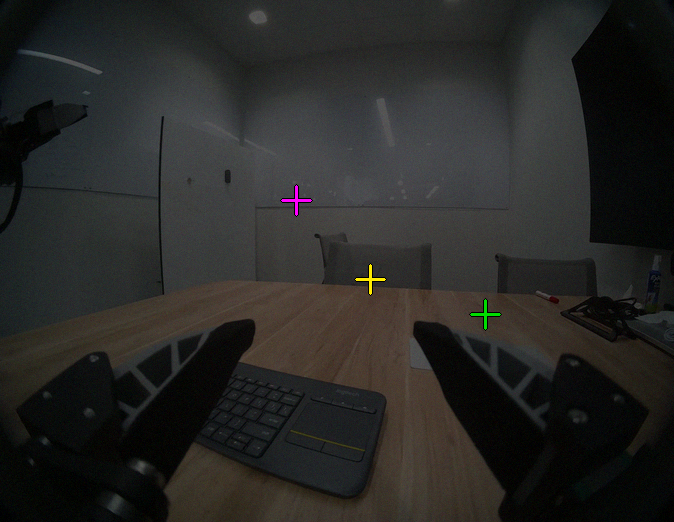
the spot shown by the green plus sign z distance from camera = 67.1 cm
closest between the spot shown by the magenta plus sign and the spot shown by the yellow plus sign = the spot shown by the yellow plus sign
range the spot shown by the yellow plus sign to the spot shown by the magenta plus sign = 201.0 cm
